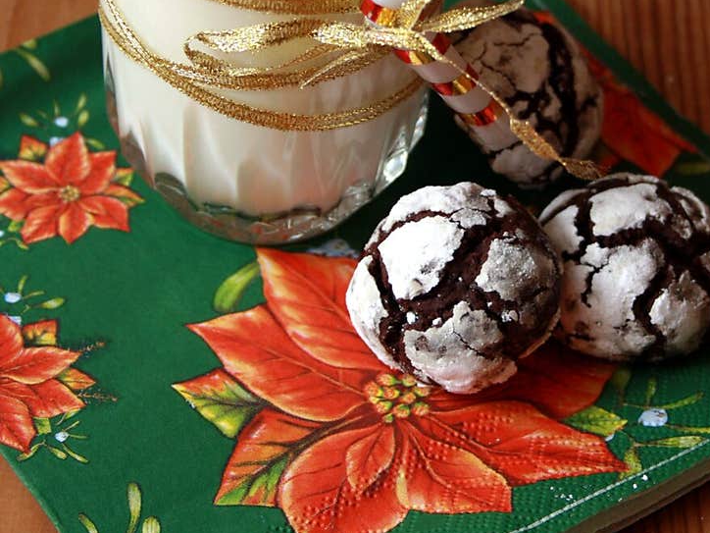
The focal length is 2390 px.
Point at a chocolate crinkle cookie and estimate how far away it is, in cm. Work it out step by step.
Position in the image: (454, 288)
Edge pixels: (356, 326), (552, 249)
Span in the image = sqrt((552 - 356)^2 + (326 - 249)^2) = 211 px
Real span ≈ 3.9 cm
Depth = focal length * real span / span in the image = 2390 * 3.9 / 211 = 44.2 cm
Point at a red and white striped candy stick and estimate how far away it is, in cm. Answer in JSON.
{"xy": [450, 72], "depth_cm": 46.0}
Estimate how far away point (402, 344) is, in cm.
44.8
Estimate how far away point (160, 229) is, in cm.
49.7
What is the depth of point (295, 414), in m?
0.462
